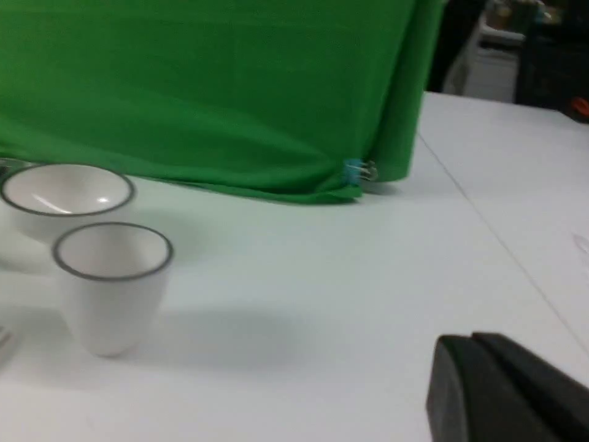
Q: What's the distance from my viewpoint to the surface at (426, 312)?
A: The surface at (426, 312) lies at roughly 49.6 centimetres from the camera.
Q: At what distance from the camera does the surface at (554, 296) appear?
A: The depth of the surface at (554, 296) is 55.9 centimetres.
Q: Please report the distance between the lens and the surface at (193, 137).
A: The camera sees the surface at (193, 137) at a depth of 64.6 centimetres.
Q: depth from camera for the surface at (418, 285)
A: Looking through the camera, the surface at (418, 285) is about 53.7 centimetres away.
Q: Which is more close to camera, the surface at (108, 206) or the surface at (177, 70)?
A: Looking at the surface at (108, 206) and the surface at (177, 70), what sits nearer the lens is the surface at (108, 206).
